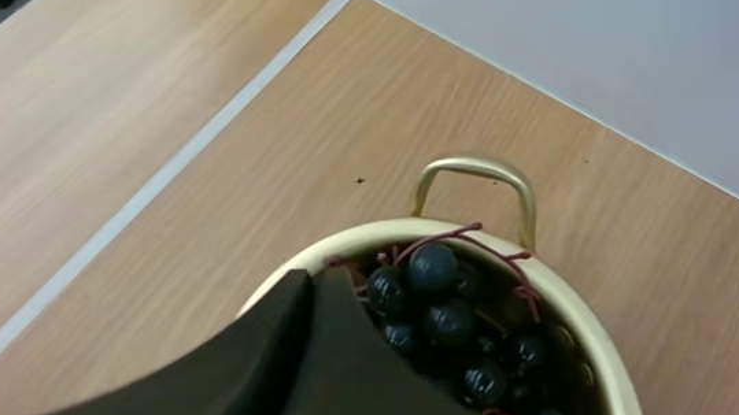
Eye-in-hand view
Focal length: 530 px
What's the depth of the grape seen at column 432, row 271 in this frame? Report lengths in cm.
~21.3 centimeters
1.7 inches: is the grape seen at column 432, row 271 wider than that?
No
